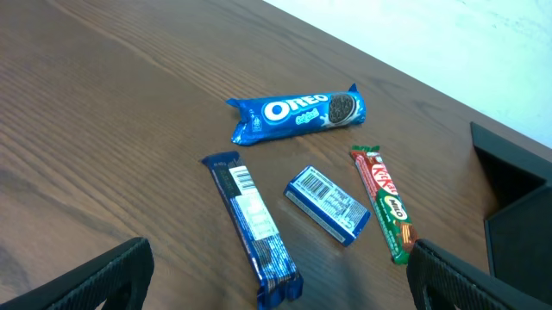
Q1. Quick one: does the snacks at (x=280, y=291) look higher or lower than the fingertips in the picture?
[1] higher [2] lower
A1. 2

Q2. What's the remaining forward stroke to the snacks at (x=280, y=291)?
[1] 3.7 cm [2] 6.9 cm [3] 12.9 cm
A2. 2

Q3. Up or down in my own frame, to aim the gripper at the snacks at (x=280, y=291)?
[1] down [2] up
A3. 1

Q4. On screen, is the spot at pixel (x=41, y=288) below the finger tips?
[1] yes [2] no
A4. 1

